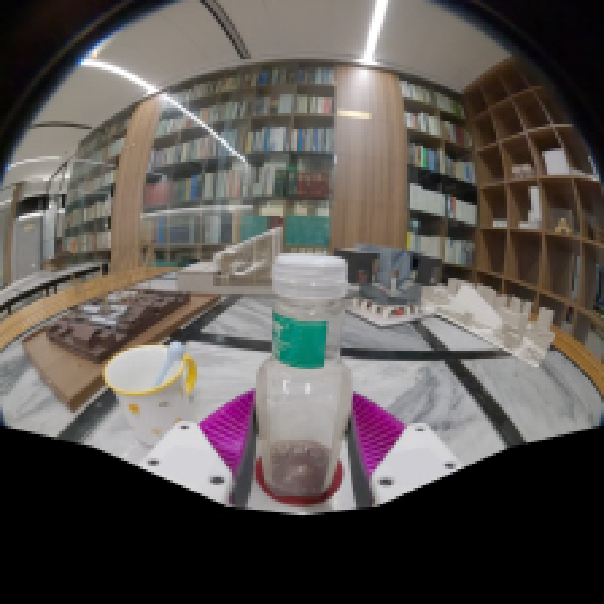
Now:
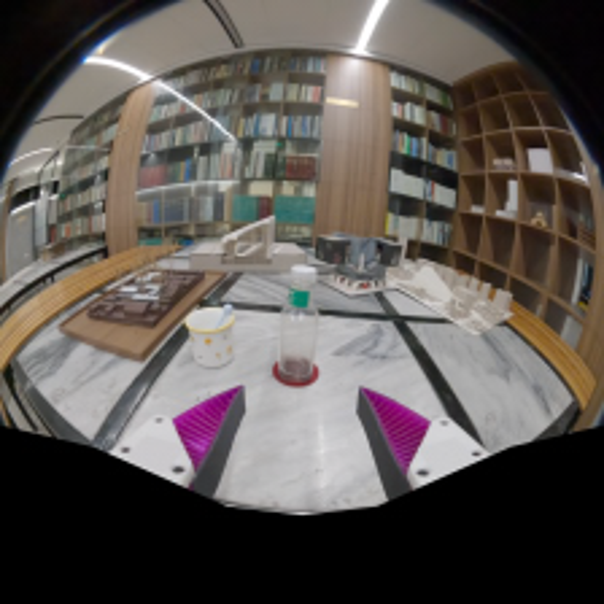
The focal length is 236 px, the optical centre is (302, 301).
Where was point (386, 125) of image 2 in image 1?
[401, 137]
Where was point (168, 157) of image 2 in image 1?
[174, 174]
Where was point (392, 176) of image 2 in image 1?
[411, 192]
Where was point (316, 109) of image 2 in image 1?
[328, 122]
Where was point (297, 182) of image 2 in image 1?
[311, 200]
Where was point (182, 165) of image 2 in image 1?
[187, 182]
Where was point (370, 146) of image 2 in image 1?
[387, 160]
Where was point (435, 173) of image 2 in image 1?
[453, 189]
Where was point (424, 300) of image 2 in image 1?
[470, 327]
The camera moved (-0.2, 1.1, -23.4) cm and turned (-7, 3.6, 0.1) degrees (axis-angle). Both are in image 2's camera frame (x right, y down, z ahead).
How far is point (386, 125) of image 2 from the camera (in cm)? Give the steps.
Match in image 1: (401, 137)
Lens distortion: too large to triangulate
Depth ≈ 190.0 cm
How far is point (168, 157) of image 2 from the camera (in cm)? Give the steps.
Match in image 1: (174, 174)
Lens distortion: too large to triangulate
Depth ≈ 212.3 cm
